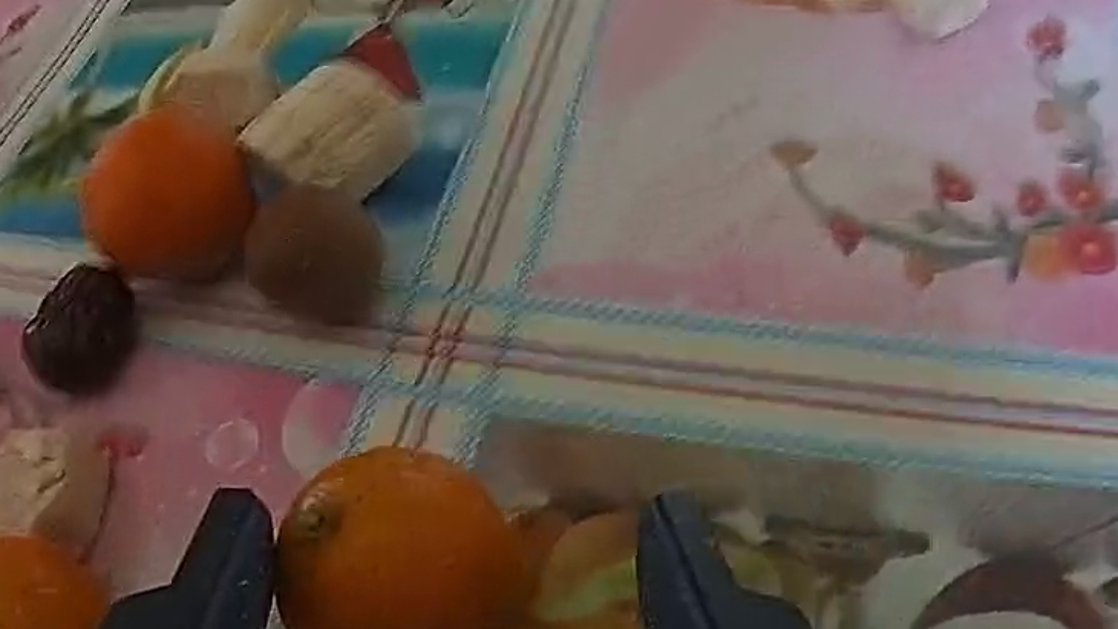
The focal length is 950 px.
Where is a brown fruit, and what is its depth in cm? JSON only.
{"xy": [308, 245], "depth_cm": 15.5}
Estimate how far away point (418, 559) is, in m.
0.114
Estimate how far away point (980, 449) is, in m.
0.127
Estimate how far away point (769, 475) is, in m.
0.134
